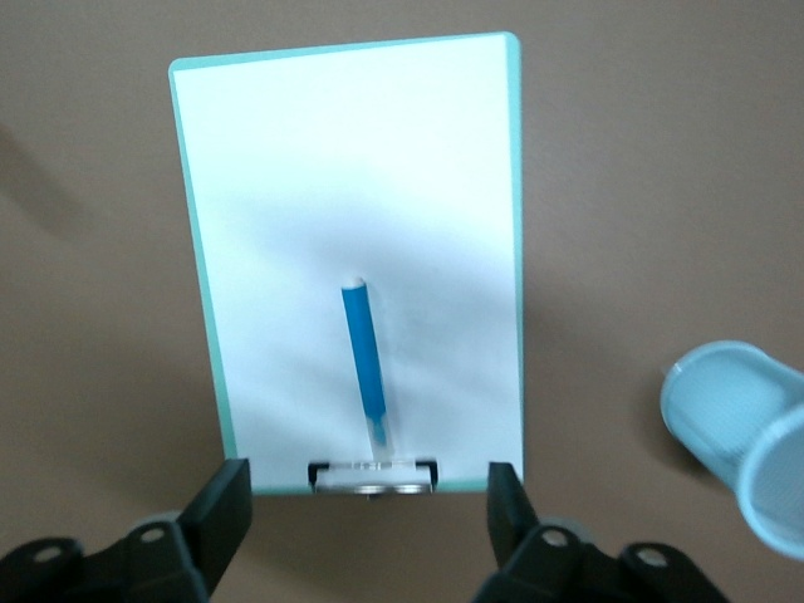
If the cup were slid straight up to the top edge of the photo, would it still be in the left half?
no
If this photo were flipped top-to-bottom, on which side would the cup appear, right or left?
right
